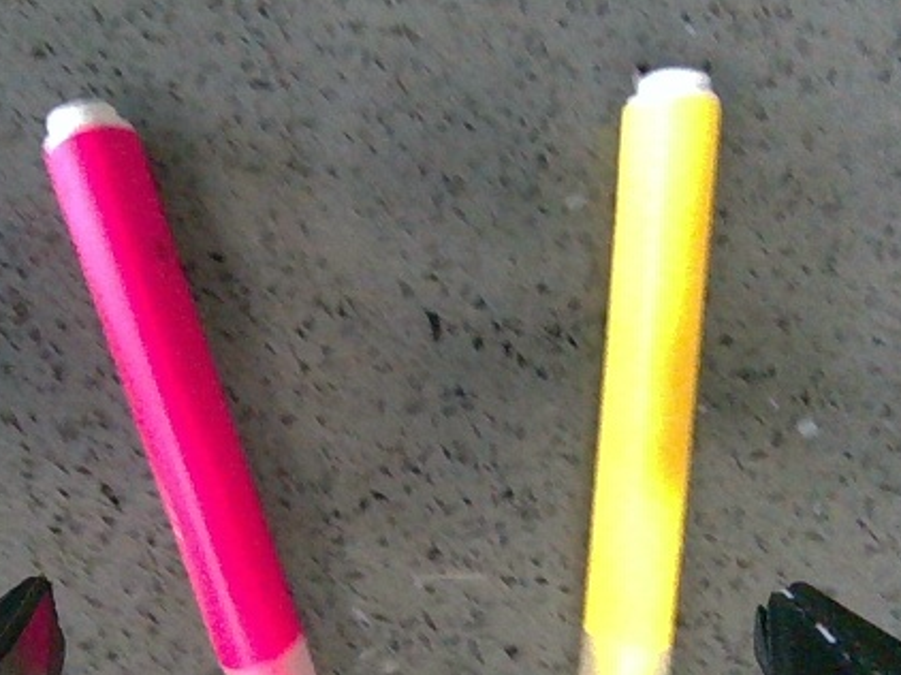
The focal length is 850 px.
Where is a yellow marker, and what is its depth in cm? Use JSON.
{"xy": [647, 430], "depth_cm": 13.5}
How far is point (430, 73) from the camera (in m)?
0.146
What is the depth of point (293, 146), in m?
0.147
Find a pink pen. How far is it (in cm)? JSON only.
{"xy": [188, 513], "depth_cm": 14.1}
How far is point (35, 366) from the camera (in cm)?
15.0
